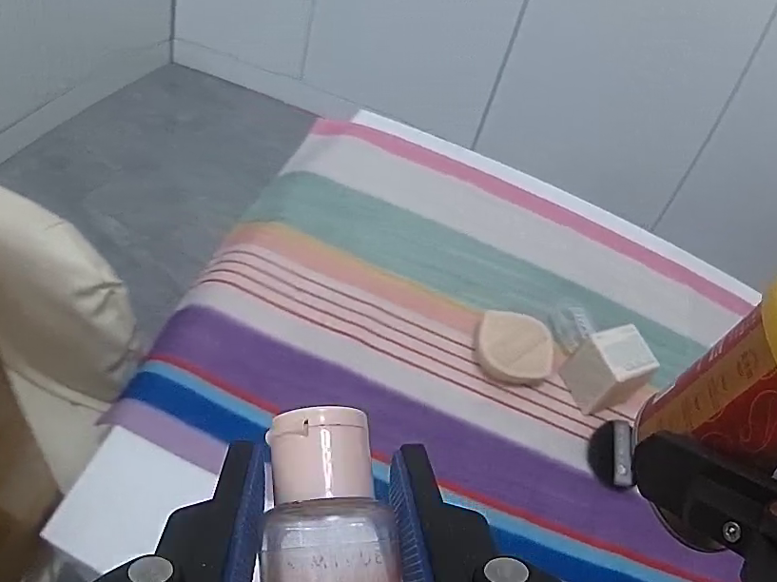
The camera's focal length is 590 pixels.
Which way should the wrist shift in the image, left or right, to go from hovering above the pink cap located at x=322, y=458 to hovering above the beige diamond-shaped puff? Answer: right
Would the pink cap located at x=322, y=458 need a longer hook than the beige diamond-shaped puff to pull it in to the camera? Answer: no
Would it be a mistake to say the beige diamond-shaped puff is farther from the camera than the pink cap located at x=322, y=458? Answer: no
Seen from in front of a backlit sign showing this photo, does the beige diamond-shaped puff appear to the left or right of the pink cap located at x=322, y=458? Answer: right
